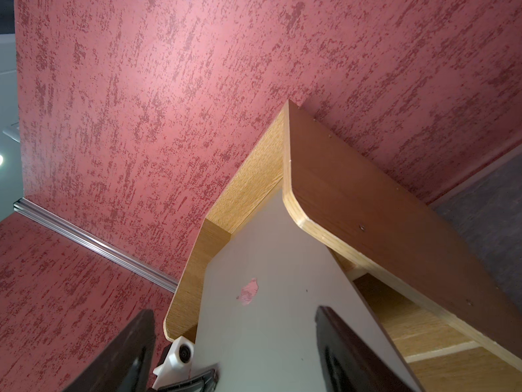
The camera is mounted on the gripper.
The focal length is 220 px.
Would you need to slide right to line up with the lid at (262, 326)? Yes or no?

yes

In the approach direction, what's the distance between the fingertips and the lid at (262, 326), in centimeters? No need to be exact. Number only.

8

